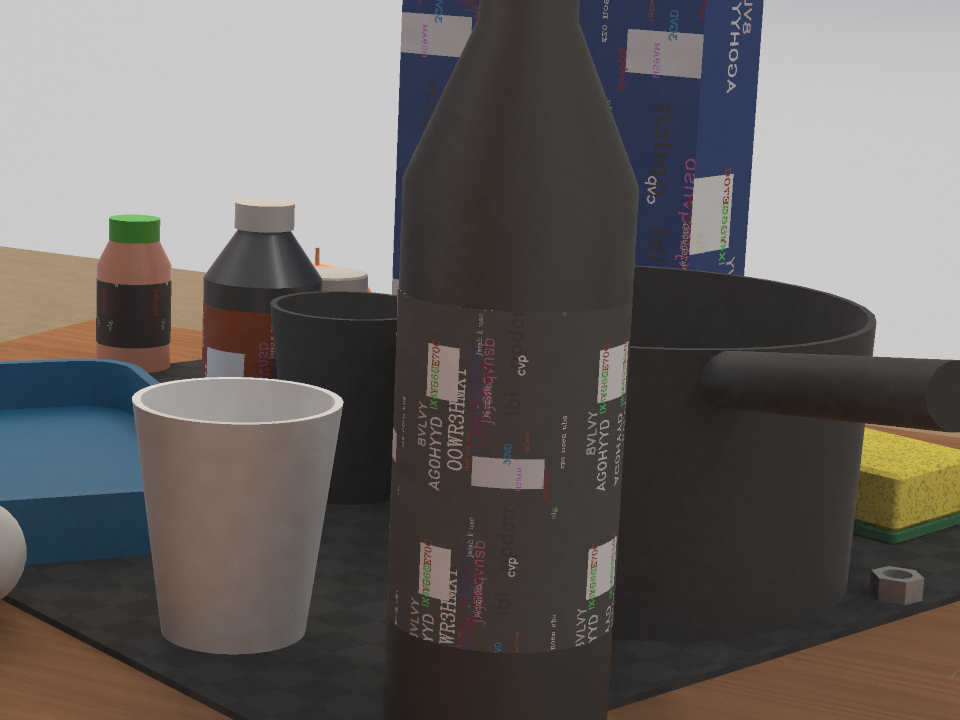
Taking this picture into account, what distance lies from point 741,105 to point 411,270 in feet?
1.50

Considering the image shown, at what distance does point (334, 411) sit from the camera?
0.75 meters

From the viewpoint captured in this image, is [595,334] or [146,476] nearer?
[595,334]

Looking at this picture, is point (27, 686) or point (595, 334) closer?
point (595, 334)

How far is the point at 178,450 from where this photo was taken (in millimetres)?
734

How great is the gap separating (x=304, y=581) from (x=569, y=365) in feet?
0.58

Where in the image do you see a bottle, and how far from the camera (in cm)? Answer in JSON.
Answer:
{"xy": [134, 295], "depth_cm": 120.7}

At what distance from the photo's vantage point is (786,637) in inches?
31.59

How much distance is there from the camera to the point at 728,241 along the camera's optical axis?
42.40 inches

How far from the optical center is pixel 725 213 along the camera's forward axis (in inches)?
42.11

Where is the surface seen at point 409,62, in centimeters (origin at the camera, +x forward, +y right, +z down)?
(113.6, -3.9, -16.4)

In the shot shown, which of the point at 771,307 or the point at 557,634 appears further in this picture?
the point at 771,307

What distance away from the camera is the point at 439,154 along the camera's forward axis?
25.12 inches

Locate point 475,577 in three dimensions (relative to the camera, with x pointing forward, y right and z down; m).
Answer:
(0.649, -0.001, 0.069)

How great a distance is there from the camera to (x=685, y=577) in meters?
0.79

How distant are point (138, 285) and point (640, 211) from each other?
320 millimetres

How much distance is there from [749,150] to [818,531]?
31.9 centimetres

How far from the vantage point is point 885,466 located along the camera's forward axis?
0.94 meters
